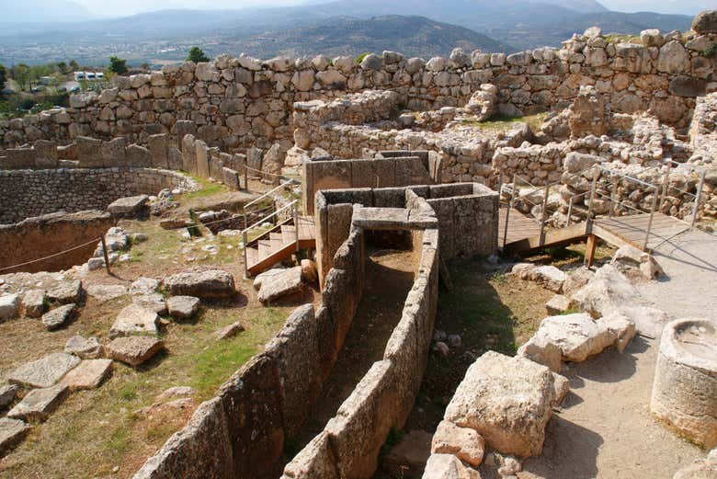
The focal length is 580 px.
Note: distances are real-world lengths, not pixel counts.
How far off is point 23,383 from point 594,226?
854cm

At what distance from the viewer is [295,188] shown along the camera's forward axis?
14141 mm

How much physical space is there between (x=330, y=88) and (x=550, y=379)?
1577 cm

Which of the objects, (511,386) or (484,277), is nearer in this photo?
(511,386)

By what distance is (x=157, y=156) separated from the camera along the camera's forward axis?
61.0 ft

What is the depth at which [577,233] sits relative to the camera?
942 centimetres

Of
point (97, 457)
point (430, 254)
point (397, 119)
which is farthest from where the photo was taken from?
point (397, 119)

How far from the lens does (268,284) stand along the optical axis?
9961 mm

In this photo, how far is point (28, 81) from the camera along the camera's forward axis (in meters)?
67.1

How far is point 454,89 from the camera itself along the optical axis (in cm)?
1800

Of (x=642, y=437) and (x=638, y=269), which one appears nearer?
(x=642, y=437)

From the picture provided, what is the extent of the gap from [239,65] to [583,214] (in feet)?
43.5

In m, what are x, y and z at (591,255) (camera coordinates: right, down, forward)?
(3.69, 0.25, 9.15)

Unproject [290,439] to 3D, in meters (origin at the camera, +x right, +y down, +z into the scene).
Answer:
(-0.68, 2.01, 5.82)

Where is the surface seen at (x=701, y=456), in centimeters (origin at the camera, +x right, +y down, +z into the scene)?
(282, 178, 474)

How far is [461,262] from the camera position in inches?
384

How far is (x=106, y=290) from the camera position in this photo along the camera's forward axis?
10406 mm

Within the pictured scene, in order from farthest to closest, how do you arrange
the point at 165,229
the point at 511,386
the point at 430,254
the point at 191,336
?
the point at 165,229 > the point at 191,336 > the point at 430,254 > the point at 511,386

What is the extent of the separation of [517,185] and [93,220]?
10394mm

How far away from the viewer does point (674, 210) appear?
10.0 metres

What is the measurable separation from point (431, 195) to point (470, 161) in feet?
13.0

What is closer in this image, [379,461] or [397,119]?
[379,461]

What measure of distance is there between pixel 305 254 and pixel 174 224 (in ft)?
14.0
